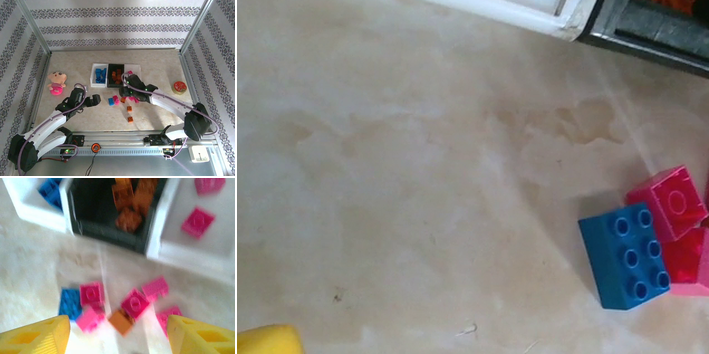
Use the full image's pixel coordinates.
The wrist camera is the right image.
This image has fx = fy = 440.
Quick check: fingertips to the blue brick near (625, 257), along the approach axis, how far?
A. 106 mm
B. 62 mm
A.
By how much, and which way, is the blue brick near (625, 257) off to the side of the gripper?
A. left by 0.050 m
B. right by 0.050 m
B.
